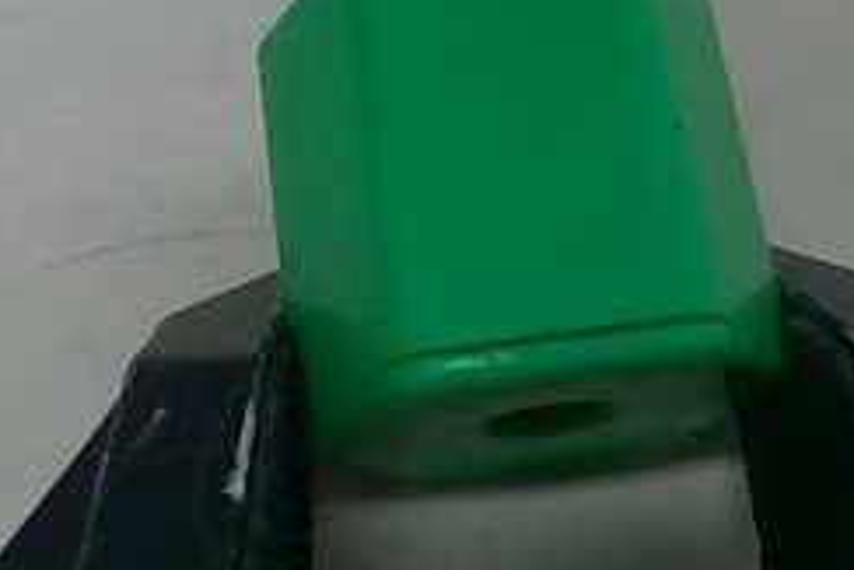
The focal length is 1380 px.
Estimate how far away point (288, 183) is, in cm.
9.0
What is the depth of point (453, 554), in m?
0.09
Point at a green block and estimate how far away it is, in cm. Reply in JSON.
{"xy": [523, 250], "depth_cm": 7.6}
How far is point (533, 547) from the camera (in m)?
0.09
